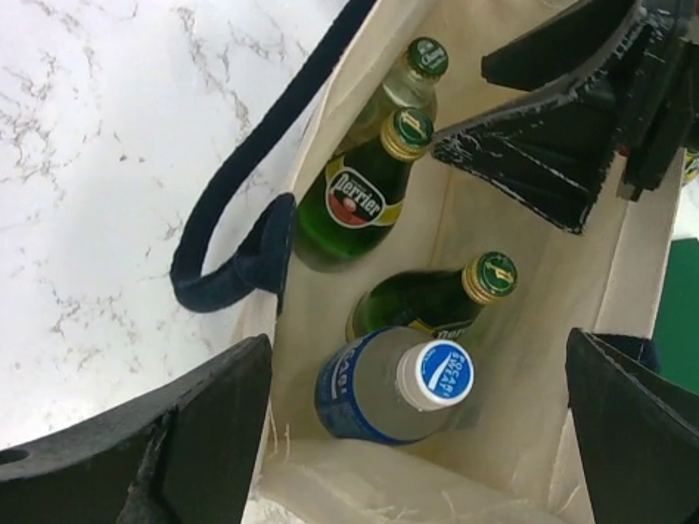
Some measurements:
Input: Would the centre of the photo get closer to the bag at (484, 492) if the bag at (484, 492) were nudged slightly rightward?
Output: No.
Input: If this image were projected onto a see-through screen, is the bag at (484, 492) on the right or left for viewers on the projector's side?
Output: Right.
